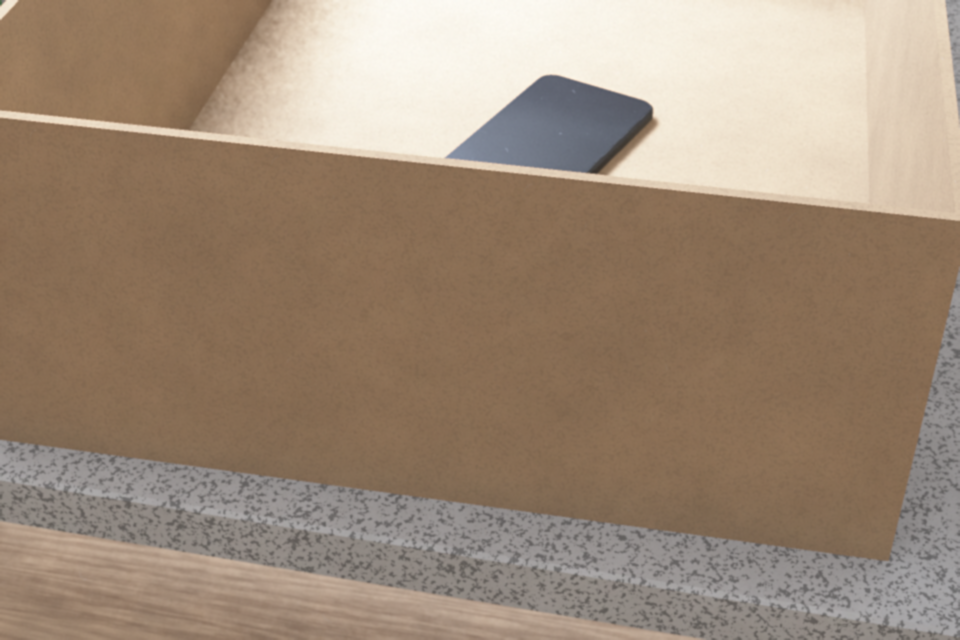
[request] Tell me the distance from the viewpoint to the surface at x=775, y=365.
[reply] 60.9 centimetres.
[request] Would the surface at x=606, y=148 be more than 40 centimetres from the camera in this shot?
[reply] Yes.
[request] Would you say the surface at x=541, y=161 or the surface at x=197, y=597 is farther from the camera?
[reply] The surface at x=197, y=597.
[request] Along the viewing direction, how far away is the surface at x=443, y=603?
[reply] 162.8 centimetres.
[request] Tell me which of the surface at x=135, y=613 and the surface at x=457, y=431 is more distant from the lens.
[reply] The surface at x=135, y=613.
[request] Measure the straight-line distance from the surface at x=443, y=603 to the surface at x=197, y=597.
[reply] 25.3 centimetres.
